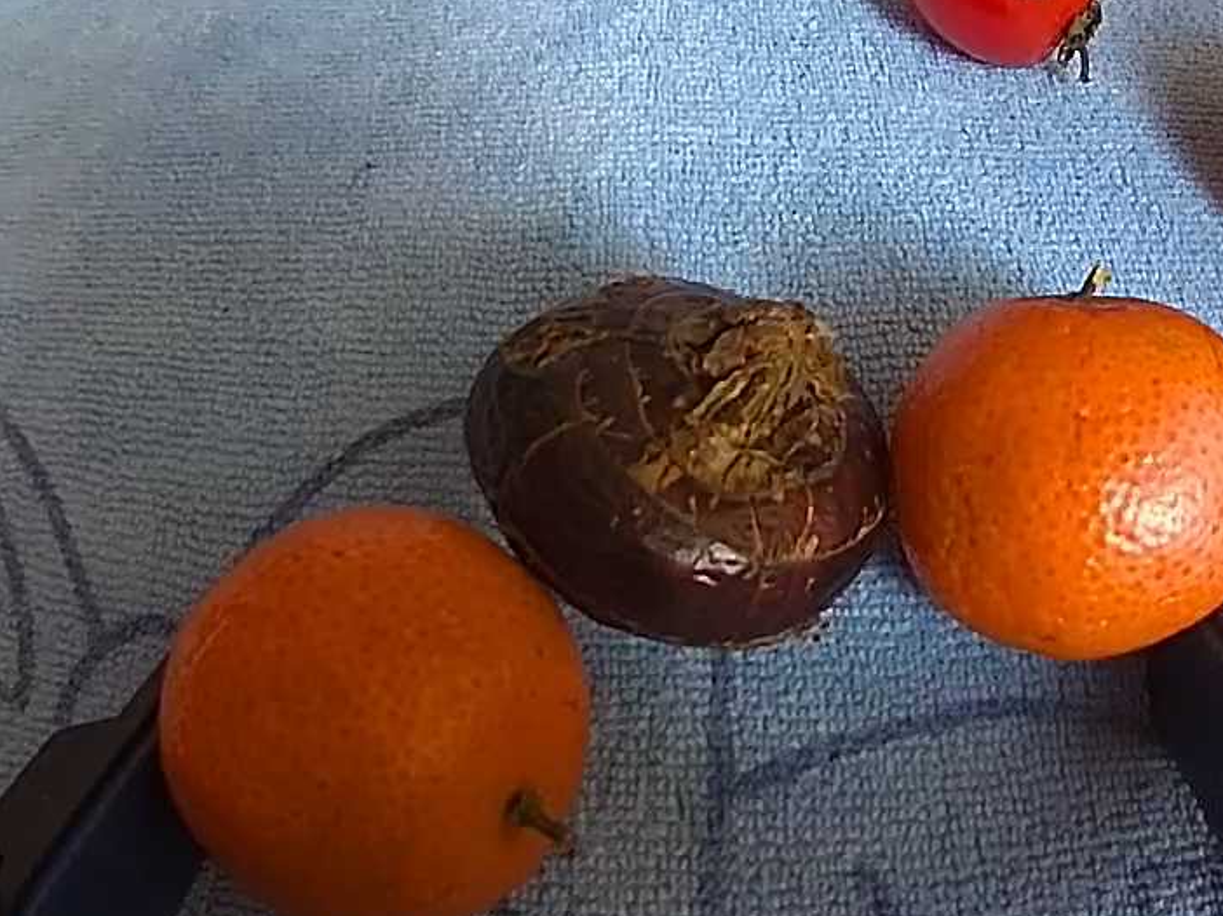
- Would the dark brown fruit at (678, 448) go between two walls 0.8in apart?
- No
